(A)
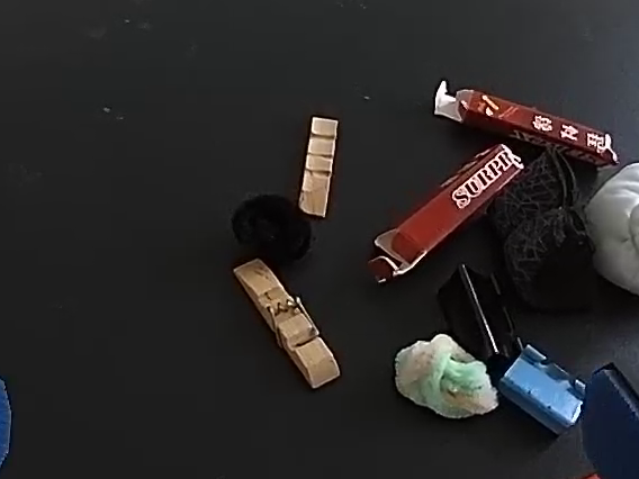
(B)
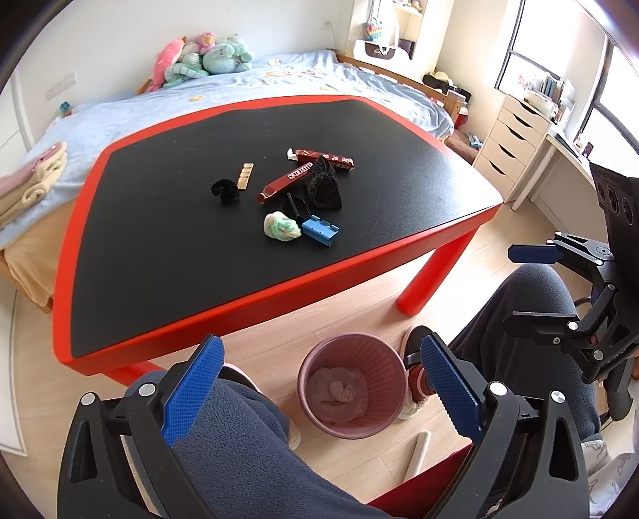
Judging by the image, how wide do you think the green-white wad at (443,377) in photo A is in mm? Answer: Best guess: 31 mm.
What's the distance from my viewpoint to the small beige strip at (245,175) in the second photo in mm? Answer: I'd estimate 289 mm.
